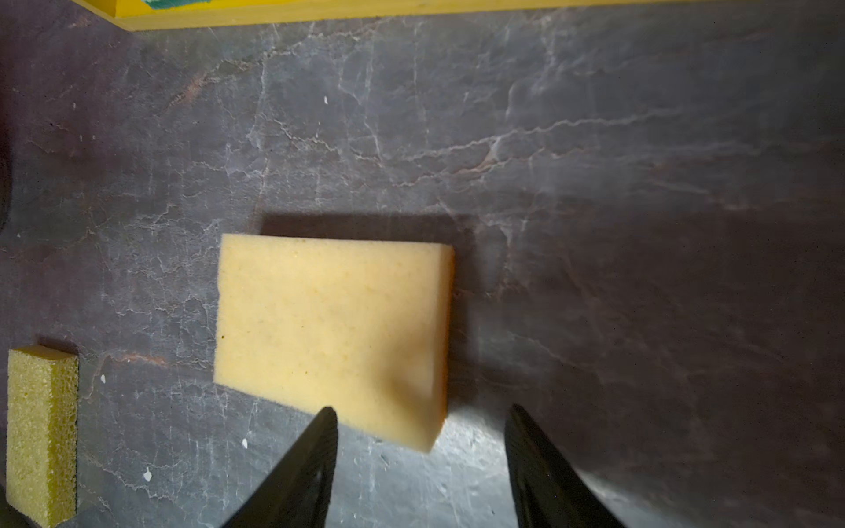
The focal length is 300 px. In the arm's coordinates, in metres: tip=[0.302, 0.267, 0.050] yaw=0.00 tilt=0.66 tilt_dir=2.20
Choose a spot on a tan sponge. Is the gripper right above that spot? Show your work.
Tan sponge: at (329, 329)
Going straight down, the gripper lands at: (426, 411)
Offset right in the picture ≈ -0.042 m
Offset up in the picture ≈ 0.025 m
Picture right, in the arm's axes = (cos(yaw), sin(yaw)) = (cos(0.00), sin(0.00)) = (1.000, 0.000)
Picture up, in the arm's axes = (-sin(yaw), cos(yaw)) = (0.000, 1.000)
Move = offset right · picture right + offset up · picture up = -0.042 · (1.000, 0.000) + 0.025 · (0.000, 1.000) = (-0.042, 0.025) m
Target = tip + move = (0.302, 0.267) + (-0.042, 0.025) = (0.260, 0.292) m
Length of the move = √((-0.042)² + 0.025²) = 0.049 m
Lined up (within 0.02 m)? 0.049 ≥ 0.02, so no
